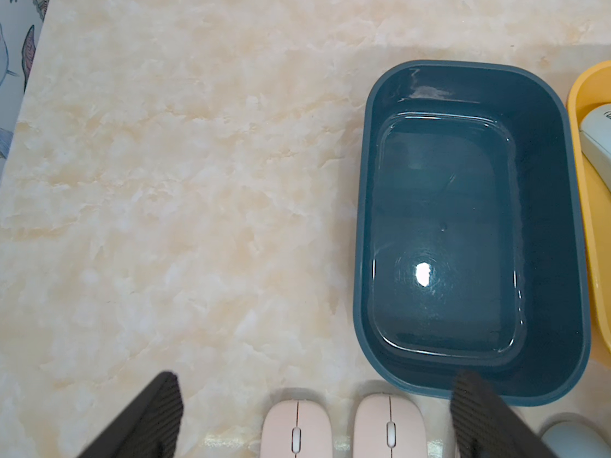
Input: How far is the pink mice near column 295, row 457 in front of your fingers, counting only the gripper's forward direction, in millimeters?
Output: The pink mice near column 295, row 457 is 96 millimeters ahead.
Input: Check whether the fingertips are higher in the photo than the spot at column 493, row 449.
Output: Yes.
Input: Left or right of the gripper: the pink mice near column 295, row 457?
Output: Hmm, left.
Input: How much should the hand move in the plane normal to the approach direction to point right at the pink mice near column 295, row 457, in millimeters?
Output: It's 18 millimeters left and 203 millimeters down.
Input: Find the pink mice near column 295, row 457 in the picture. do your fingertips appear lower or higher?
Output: The fingertips are higher in the picture.
